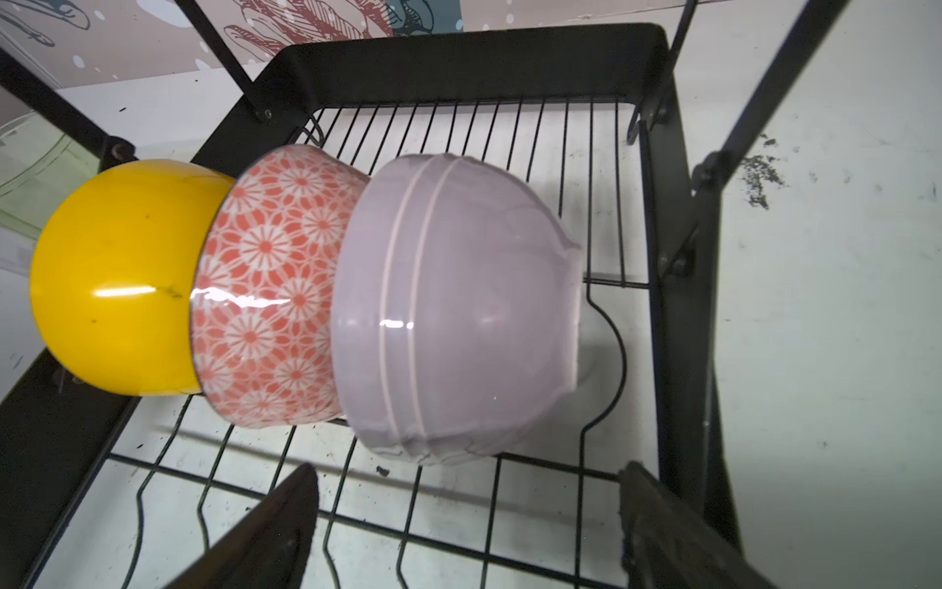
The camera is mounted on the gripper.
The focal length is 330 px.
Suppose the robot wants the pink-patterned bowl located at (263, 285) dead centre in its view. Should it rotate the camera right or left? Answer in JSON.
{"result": "left"}
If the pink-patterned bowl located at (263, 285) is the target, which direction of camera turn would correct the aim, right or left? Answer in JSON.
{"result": "left"}
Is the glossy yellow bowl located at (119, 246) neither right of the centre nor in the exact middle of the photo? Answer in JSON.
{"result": "yes"}
